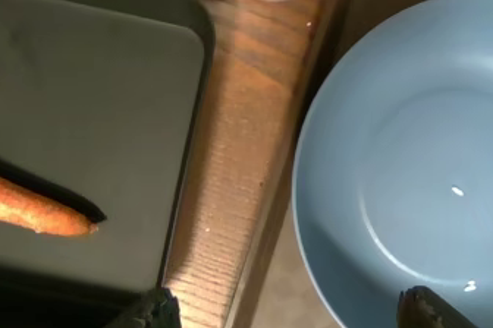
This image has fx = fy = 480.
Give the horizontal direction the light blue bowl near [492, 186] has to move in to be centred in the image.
left
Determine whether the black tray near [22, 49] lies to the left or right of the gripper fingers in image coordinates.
left
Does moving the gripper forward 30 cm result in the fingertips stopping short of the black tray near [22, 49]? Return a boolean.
false
